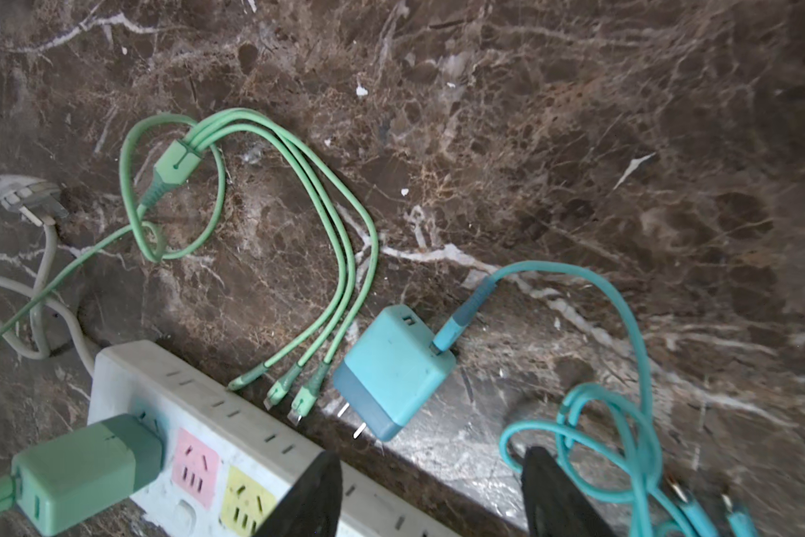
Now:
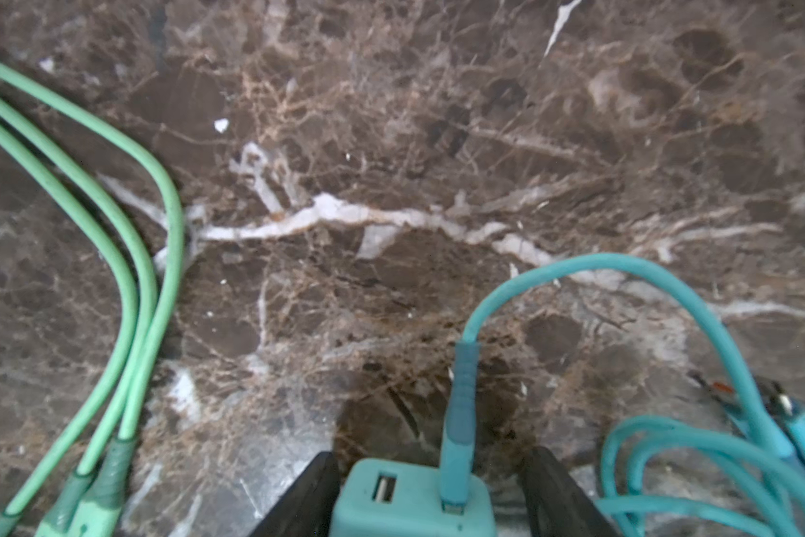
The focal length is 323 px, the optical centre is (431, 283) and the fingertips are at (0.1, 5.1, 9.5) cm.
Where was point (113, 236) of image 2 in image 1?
[338, 239]
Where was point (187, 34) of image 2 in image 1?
[398, 137]
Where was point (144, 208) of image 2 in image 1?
[356, 228]
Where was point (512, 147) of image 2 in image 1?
[575, 244]
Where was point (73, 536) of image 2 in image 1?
[296, 401]
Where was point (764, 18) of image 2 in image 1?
[802, 195]
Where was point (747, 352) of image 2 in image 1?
[721, 433]
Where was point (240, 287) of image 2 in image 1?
[393, 284]
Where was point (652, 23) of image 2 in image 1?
[702, 182]
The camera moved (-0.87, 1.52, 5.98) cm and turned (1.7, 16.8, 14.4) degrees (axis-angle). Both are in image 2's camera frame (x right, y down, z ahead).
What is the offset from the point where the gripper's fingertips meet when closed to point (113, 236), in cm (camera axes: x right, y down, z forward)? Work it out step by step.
Match in image 1: (338, 239)
Lens distortion: small
Corrected for the turn = (338, 239) rotated by (-1.7, -16.8, -14.4) degrees = (215, 284)
Parallax in x = 215 - 113 = 102 px
Pixels from centre = 215 - 431 = -216 px
Depth = (focal length · move right - pixels from centre · move ahead) / parallax = (323 · (-0.87) - (-216) · 5.98) / 102 = (-281.01 - (-1291.68)) / 102 = 1010.67 / 102 = 9.9 cm
Right of the camera ≈ -9.8 cm
Down from the camera ≈ -1.3 cm
From the fingertips = (right, down, depth) - fingertips = (-9.8, -1.3, 9.9) - (0.1, 5.1, 9.5) = (-9.9, -6.4, 0.4) cm
Between the fingers? no
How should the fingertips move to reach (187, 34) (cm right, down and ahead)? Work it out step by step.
Match in image 1: (398, 137)
Lens distortion: small
Corrected for the turn = (398, 137) rotated by (-1.7, -16.8, -14.4) degrees = (260, 161)
Parallax in y = 161 - 34 = 127 px
Pixels from centre = 161 - 283 = -122 px
Depth = (focal length · move down - pixels from centre · move ahead) / parallax = (323 · 1.52 - (-122) · 5.98) / 127 = (490.96 - (-729.56)) / 127 = 1220.52 / 127 = 9.6 cm
Right of the camera ≈ -7.3 cm
Down from the camera ≈ -6.9 cm
From the fingertips = (right, down, depth) - fingertips = (-7.3, -6.9, 9.6) - (0.1, 5.1, 9.5) = (-7.4, -12.0, 0.1) cm
Between the fingers? no
